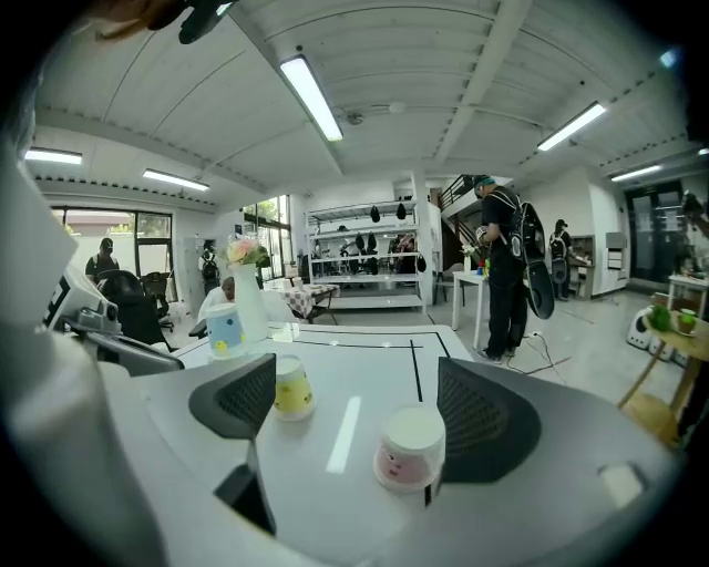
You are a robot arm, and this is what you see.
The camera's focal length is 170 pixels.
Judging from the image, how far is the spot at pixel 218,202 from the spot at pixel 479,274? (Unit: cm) Looks like 581.6 centimeters.
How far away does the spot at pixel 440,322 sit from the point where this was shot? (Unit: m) Estimated at 2.189 meters.
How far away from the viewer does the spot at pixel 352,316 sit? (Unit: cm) Maybe 286.2 centimeters.
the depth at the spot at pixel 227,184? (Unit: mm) 2841 millimeters, roughly.
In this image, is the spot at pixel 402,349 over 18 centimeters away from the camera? yes
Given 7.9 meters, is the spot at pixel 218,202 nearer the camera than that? yes
